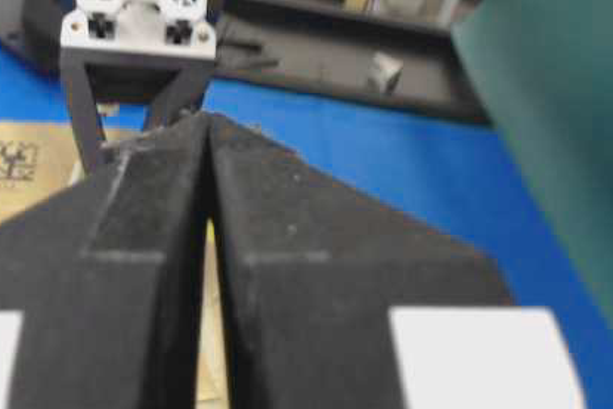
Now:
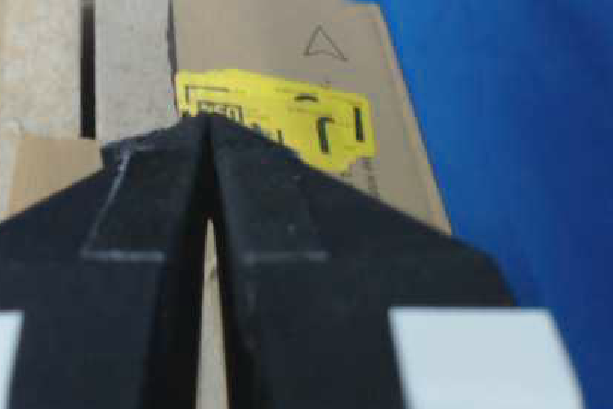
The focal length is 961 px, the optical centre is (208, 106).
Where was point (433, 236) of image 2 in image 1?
on the gripper
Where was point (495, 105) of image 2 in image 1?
hidden
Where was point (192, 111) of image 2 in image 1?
hidden
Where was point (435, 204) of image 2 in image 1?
hidden
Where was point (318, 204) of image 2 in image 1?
on the gripper
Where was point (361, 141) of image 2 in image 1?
hidden
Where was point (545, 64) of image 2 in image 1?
hidden
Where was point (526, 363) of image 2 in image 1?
on the gripper
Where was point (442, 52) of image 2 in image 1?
hidden
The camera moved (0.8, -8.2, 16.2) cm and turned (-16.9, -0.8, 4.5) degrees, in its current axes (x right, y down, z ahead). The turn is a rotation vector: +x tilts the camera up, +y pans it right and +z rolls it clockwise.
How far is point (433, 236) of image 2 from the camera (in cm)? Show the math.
In image 1: it moves with the camera, so can't triangulate
Depth by eye ~ 10.4 cm
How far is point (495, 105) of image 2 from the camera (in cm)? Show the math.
In image 1: hidden, so can't triangulate
Depth by eye ~ 47.5 cm
